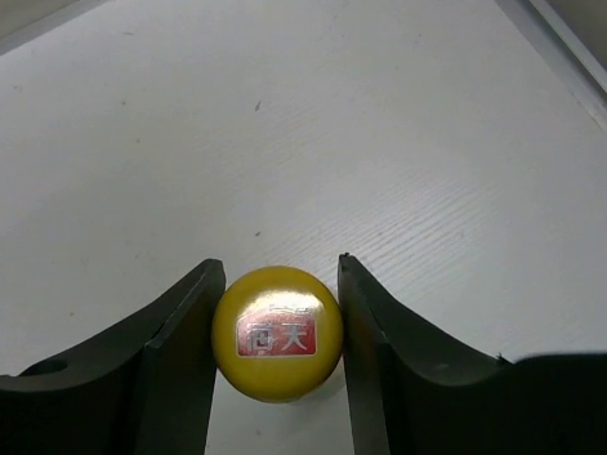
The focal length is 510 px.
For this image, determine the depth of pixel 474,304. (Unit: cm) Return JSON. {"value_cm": 31}
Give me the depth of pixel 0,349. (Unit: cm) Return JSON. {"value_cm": 32}
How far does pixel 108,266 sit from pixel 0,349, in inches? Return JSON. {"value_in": 3}
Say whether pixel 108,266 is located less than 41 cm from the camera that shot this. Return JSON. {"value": true}
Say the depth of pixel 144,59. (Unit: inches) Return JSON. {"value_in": 14}
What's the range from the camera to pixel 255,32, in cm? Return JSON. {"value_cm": 36}
